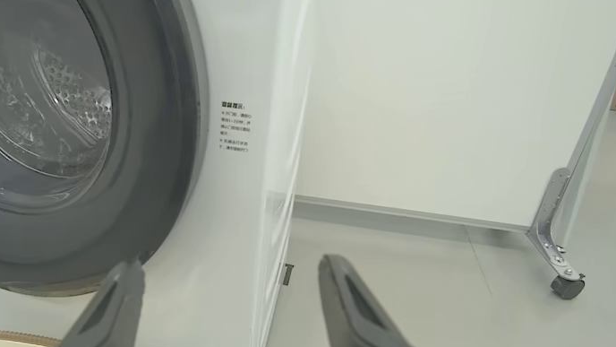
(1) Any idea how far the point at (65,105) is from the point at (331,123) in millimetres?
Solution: approximately 681 mm
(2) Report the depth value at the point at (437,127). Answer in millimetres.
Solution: approximately 1080 mm
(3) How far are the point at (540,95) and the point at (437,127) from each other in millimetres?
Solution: approximately 210 mm
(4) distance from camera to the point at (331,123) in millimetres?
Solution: approximately 1078 mm
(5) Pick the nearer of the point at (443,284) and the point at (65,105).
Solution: the point at (65,105)
